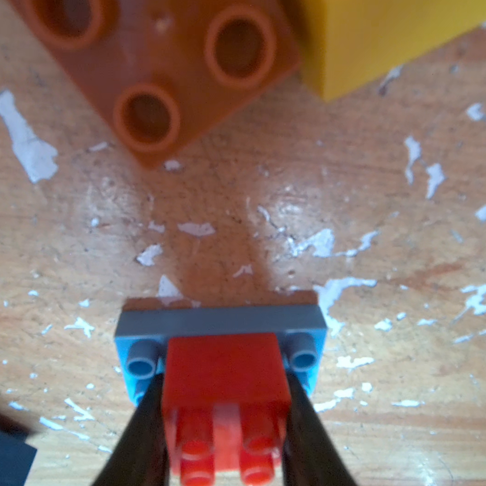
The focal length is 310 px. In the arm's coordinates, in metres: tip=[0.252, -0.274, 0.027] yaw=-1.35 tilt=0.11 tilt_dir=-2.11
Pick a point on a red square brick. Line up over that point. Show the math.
Red square brick: at (226, 385)
Spot straight below the gripper: (221, 387)
Offset right in the picture ≈ 0.001 m
Offset up in the picture ≈ 0.016 m
Picture right, in the arm's axes = (cos(yaw), sin(yaw)) = (cos(-1.35), sin(-1.35)) = (0.219, -0.976)
Picture up, in the arm's axes = (-sin(yaw), cos(yaw)) = (0.976, 0.219)
Move = offset right × picture right + offset up × picture up = 0.001 × (0.219, -0.976) + 0.016 × (0.976, 0.219) = (0.016, 0.003) m
New position = tip + move = (0.252, -0.274) + (0.016, 0.003) = (0.268, -0.271) m
Length of the move = √(0.016² + 0.003²) = 0.016 m
Lined up already (within 0.02 m)? 0.016 < 0.02, so yes
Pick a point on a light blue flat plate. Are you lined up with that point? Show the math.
Light blue flat plate: at (219, 323)
Spot straight below the gripper: (221, 387)
Offset right in the picture ≈ 0.001 m
Offset up in the picture ≈ 0.017 m
Picture right, in the arm's axes = (cos(yaw), sin(yaw)) = (cos(-1.35), sin(-1.35)) = (0.219, -0.976)
Picture up, in the arm's axes = (-sin(yaw), cos(yaw)) = (0.976, 0.219)
Move = offset right × picture right + offset up × picture up = 0.001 × (0.219, -0.976) + 0.017 × (0.976, 0.219) = (0.017, 0.003) m
New position = tip + move = (0.252, -0.274) + (0.017, 0.003) = (0.269, -0.271) m
Length of the move = √(0.017² + 0.003²) = 0.017 m
Lined up (within 0.02 m)? 0.017 < 0.02, so yes
